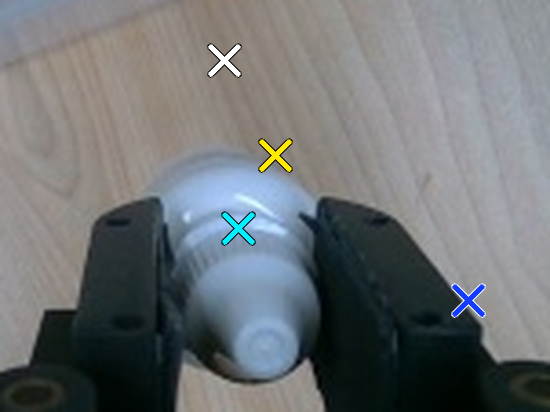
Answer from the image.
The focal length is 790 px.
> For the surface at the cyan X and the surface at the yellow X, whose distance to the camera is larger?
the surface at the yellow X
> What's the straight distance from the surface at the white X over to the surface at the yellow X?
about 3.2 cm
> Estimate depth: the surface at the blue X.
about 25.7 cm
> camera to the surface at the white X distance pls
about 23.6 cm
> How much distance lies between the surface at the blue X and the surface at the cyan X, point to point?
about 17.0 cm
